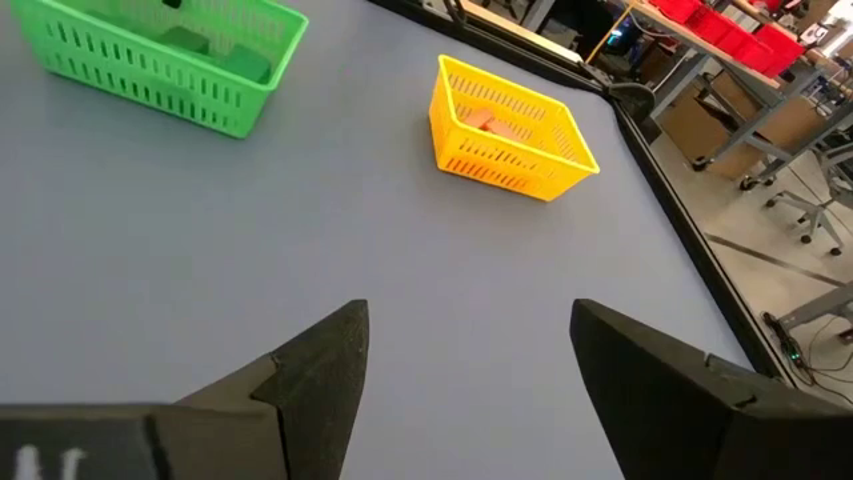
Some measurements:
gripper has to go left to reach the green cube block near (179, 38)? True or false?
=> True.
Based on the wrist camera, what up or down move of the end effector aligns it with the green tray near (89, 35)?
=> It's 0.082 m up.
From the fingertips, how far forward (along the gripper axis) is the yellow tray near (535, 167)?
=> Something like 0.279 m.
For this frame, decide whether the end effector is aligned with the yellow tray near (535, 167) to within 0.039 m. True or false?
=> False.
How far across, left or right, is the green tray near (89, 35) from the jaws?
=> I'd say 0.210 m to the left.
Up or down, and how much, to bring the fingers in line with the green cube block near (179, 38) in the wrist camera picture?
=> Approximately 0.088 m up.
